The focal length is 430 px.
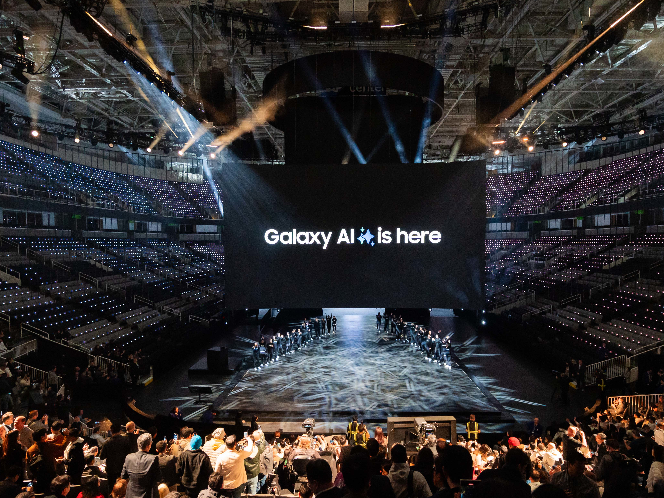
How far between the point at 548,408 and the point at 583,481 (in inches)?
309

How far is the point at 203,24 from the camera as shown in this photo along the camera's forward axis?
29.9 feet

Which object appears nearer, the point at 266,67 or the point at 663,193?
the point at 266,67

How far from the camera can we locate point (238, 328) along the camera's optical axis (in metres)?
21.6

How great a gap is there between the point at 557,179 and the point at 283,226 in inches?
1135

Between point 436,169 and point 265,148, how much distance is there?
15910 millimetres

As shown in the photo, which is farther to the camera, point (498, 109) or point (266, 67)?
point (266, 67)

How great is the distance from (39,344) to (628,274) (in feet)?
69.7

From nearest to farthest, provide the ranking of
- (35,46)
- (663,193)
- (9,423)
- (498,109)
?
(9,423) → (498,109) → (35,46) → (663,193)

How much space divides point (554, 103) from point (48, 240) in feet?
78.5

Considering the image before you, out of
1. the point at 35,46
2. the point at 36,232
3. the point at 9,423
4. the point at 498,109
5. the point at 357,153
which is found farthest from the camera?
the point at 36,232

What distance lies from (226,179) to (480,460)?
497 cm

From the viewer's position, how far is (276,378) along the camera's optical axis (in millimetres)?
12929

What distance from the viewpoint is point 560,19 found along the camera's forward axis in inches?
399

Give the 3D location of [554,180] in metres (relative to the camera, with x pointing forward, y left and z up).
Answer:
(28.05, -15.04, 4.63)

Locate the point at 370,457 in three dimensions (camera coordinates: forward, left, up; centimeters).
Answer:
(398, -36, -194)

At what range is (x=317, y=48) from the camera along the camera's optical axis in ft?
33.7

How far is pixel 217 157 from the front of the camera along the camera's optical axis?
25.5 meters

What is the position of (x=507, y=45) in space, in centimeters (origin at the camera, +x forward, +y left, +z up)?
(1083, -454, 527)

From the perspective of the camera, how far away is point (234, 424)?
30.8ft

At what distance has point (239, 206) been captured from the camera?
4111 millimetres

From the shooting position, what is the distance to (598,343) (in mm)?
13604

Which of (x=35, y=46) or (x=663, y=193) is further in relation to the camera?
(x=663, y=193)
